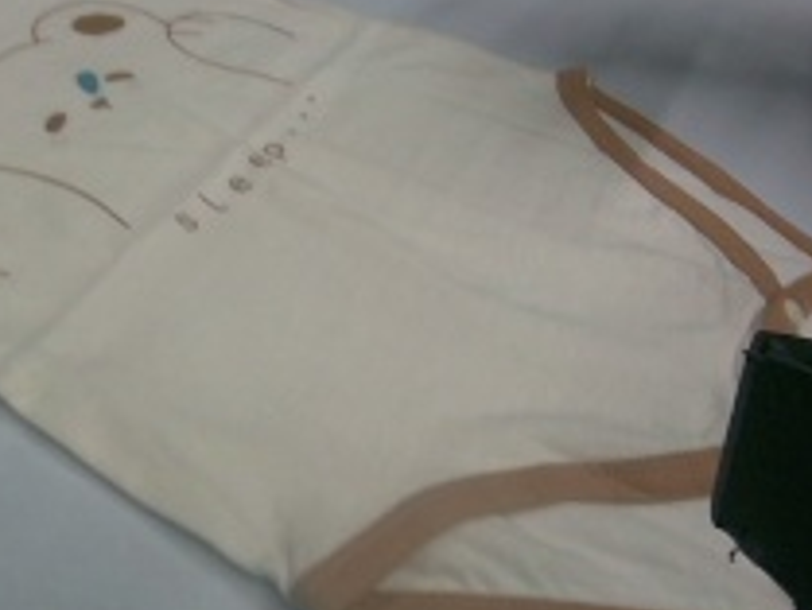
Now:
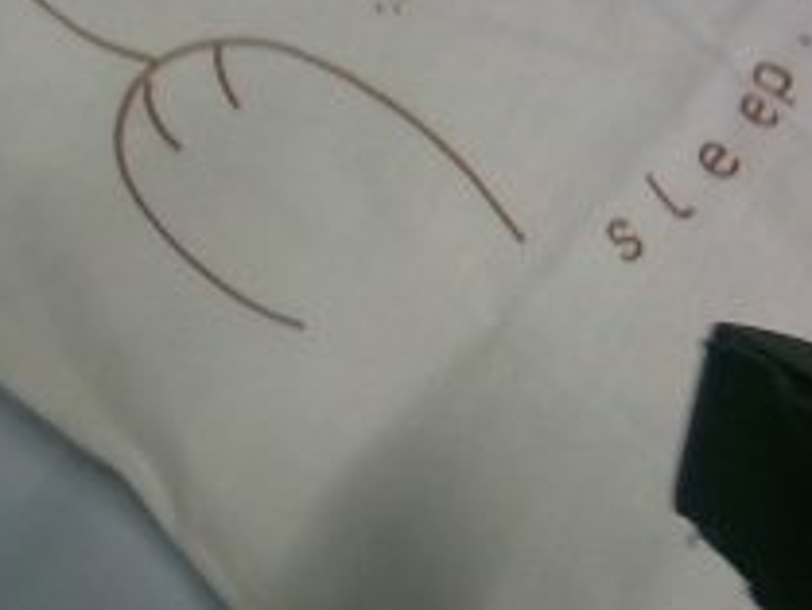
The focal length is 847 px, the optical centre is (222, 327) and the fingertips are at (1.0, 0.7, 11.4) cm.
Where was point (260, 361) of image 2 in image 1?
out of view
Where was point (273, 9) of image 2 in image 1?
out of view
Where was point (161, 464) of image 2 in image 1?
out of view
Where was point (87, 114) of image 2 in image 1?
out of view
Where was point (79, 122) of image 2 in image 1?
out of view
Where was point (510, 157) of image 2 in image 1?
[123, 195]
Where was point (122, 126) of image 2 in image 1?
out of view
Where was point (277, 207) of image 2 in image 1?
out of view
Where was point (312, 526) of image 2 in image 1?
[12, 345]
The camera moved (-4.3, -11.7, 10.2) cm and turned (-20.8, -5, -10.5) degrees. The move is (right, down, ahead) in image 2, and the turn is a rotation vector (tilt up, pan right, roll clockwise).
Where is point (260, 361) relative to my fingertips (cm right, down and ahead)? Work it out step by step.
Same point in image 1: out of view, so can't triangulate
Depth ≈ 13.2 cm
Right of the camera = (x − centre x) × depth ÷ focal length = (260 − 222) × 13.2 ÷ 847 = 0.6 cm
Down from the camera = (y − centre y) × depth ÷ focal length = (361 − 327) × 13.2 ÷ 847 = 0.5 cm
From the fingertips = (right, down, depth) − fingertips = (0.6, 0.5, 13.2) − (1.0, 0.7, 11.4) = (-0.4, -0.2, 1.8) cm
If I closed now, would that point be between the fingertips? no
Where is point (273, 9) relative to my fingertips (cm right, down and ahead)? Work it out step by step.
Same point in image 1: out of view, so can't triangulate
Depth ≈ 16.0 cm
Right of the camera = (x − centre x) × depth ÷ focal length = (273 − 222) × 16.0 ÷ 847 = 1.0 cm
Down from the camera = (y − centre y) × depth ÷ focal length = (9 − 327) × 16.0 ÷ 847 = -6.0 cm
From the fingertips = (right, down, depth) − fingertips = (1.0, -6.0, 16.0) − (1.0, 0.7, 11.4) = (0.0, -6.7, 4.6) cm
If I closed now, would that point be between the fingertips? no
